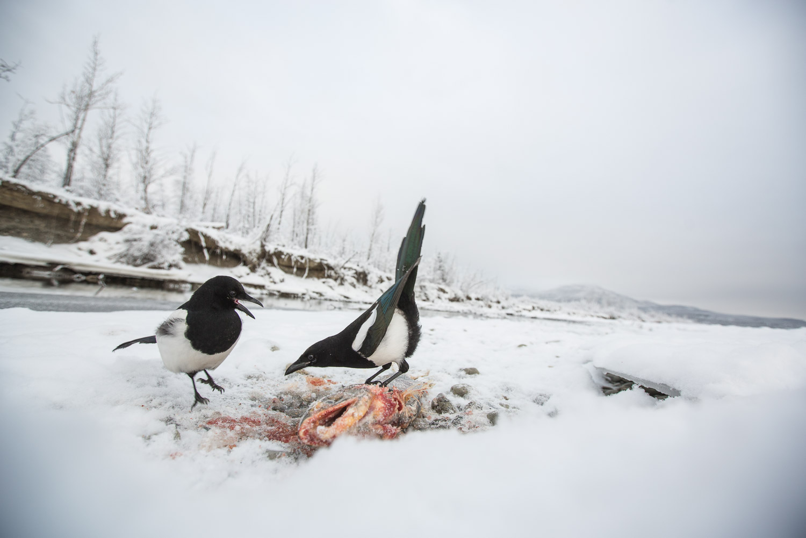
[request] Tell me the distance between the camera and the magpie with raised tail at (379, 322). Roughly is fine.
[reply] ~556 millimeters
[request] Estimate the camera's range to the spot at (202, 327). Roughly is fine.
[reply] ~508 millimeters
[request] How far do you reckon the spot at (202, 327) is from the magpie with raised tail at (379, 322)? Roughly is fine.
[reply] ~267 millimeters
